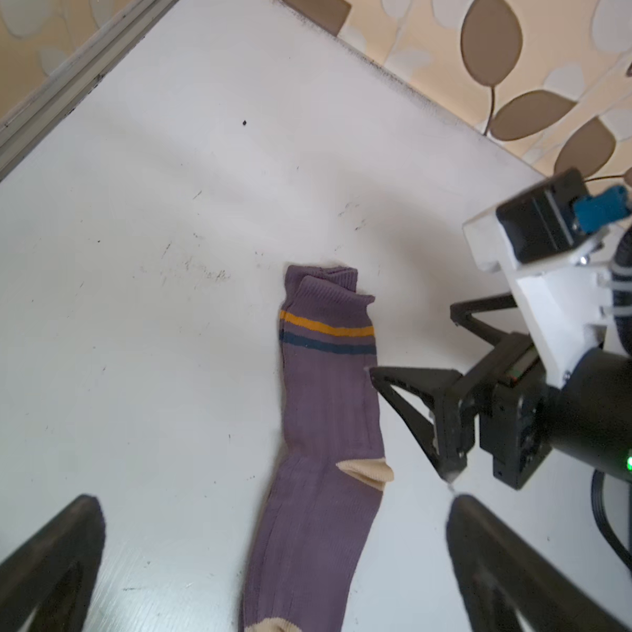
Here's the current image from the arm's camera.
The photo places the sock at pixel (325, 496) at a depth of 29.5 centimetres.
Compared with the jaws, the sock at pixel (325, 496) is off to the right.
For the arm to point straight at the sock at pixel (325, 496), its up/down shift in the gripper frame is 17.1 centimetres down.
